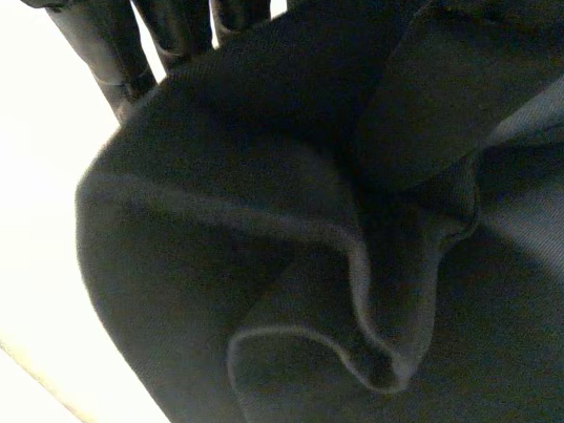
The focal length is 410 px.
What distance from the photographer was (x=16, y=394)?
0.609 m

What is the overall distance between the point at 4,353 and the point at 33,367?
0.048 m

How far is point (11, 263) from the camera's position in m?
0.636

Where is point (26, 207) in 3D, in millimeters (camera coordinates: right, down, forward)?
(-383, -6, 633)

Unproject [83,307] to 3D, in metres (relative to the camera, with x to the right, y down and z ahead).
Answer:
(-0.315, 0.152, 0.667)

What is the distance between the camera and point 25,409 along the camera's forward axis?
0.605 meters

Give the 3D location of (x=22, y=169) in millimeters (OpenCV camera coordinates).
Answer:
(-386, -63, 627)

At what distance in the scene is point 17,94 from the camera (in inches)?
24.18

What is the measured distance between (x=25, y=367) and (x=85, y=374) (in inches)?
3.41

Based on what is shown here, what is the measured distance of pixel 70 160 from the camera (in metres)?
0.640

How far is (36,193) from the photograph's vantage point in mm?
634

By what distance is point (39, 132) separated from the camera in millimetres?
627

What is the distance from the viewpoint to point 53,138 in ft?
2.072

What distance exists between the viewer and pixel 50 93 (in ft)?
2.049
